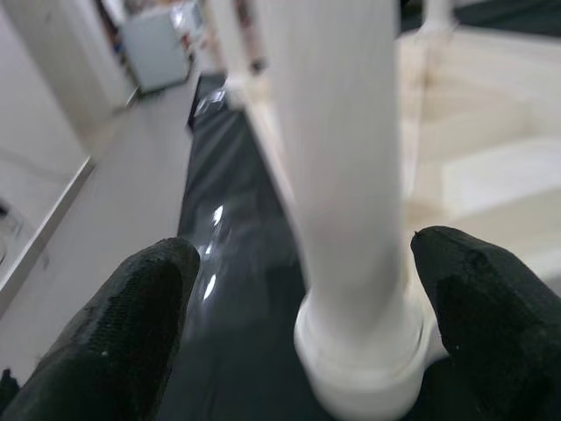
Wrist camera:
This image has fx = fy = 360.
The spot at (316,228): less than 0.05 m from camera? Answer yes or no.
No
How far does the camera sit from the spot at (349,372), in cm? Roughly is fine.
About 13 cm
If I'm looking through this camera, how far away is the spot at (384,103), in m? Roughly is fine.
About 0.09 m
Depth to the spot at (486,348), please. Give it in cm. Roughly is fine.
About 7 cm
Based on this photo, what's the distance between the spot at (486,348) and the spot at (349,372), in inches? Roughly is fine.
About 3 in
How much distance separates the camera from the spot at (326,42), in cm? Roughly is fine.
About 8 cm
